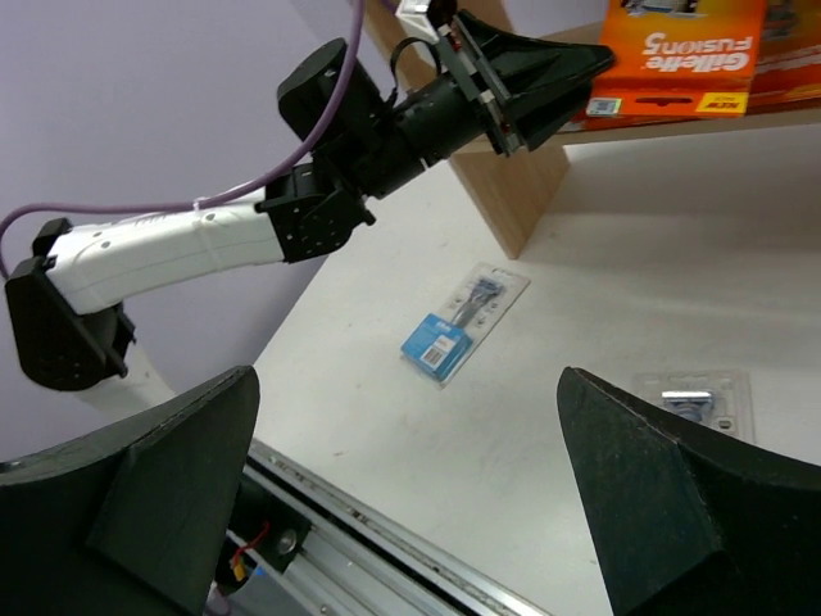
Side of the orange box @ (685, 51) with respect to the end effector: left or right? Format: JSON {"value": "right"}
The barcode @ (599, 105) sideways from the fingers: how far? I need it in inches. Format: JSON Count right as positive. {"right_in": 5.5}
How far forward along the approach axis does the barcode @ (599, 105) sit relative to the gripper's fingertips? I need it in inches. Format: JSON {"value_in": 10.2}
Along the line the hand is pointing, how far ahead of the fingertips does the orange box @ (685, 51) lie? I need it in inches. Format: JSON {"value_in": 10.5}
